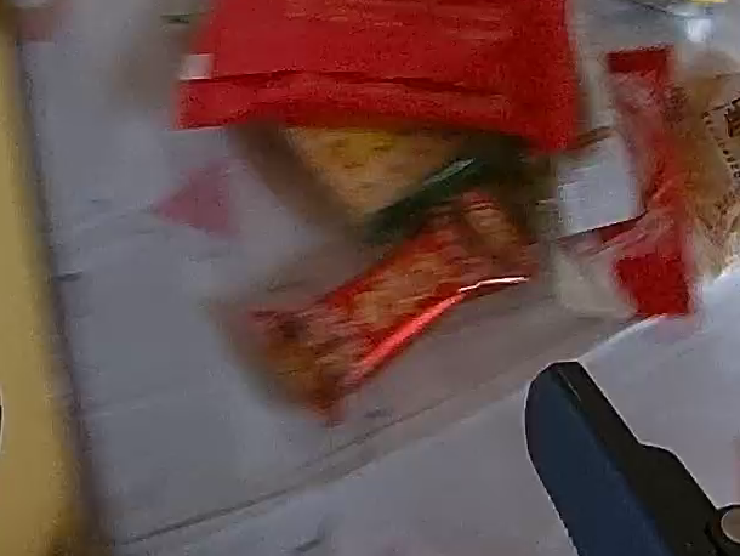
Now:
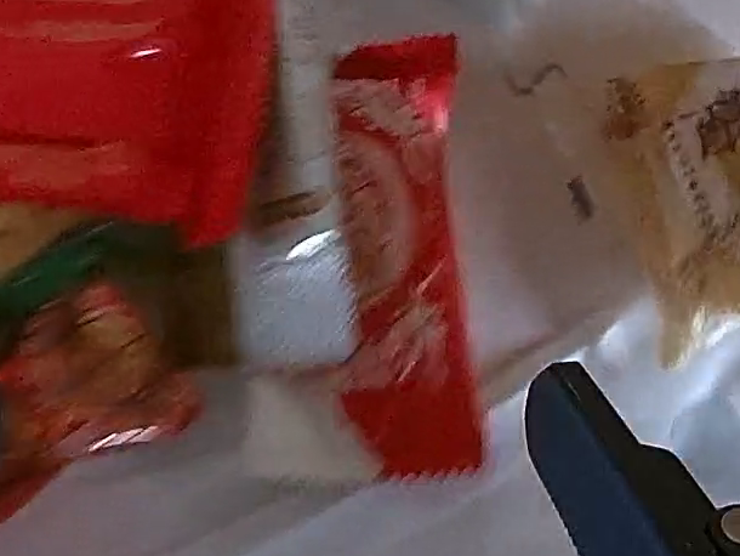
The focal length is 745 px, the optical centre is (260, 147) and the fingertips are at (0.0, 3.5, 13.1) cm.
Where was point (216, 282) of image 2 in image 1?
[548, 186]
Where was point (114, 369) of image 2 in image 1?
[489, 239]
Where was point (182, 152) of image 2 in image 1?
[538, 103]
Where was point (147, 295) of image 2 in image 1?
[504, 197]
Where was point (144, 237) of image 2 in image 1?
[503, 160]
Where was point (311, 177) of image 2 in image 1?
[603, 122]
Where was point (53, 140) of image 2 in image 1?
[468, 90]
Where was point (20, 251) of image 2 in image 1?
[432, 163]
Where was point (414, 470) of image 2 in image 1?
[657, 313]
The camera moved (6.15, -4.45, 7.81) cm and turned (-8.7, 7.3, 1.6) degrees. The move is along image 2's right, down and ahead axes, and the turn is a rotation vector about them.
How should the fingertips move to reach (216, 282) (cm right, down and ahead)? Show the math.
Same point in image 1: (548, 186)
Lens distortion: too large to triangulate
Estimated depth ≈ 12.4 cm
Right of the camera = (x - centre x) × depth / focal length = (216 - 260) × 12.4 / 745 = -0.7 cm
Down from the camera = (y - centre y) × depth / focal length = (282 - 147) × 12.4 / 745 = 2.2 cm
Offset = (right, down, depth) - fingertips = (-0.7, 2.2, 12.4) - (0.0, 3.5, 13.1) = (-0.7, -1.3, -0.7) cm
Between the fingers? maybe
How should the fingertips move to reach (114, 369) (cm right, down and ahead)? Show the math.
Same point in image 1: (489, 239)
Lens distortion: small
Without the rotation = (489, 239) rotated by (8.7, -7.3, -1.6) degrees = (388, 119)
Disparity in x = 388 - 114 = 274 px
Pixels from centre = 388 - 260 = 128 px
Depth = (focal length × move right - pixels from centre × move ahead) / disparity = (745 × 6.15 - 128 × 7.81) / 274 = (4581.75 - 999.68) / 274 = 3582.07 / 274 = 13.1 cm
Right of the camera ≈ -2.7 cm
Down from the camera ≈ 4.1 cm
Offset = (right, down, depth) - fingertips = (-2.7, 4.1, 13.1) - (0.0, 3.5, 13.1) = (-2.7, 0.6, 0.0) cm
Between the fingers? maybe
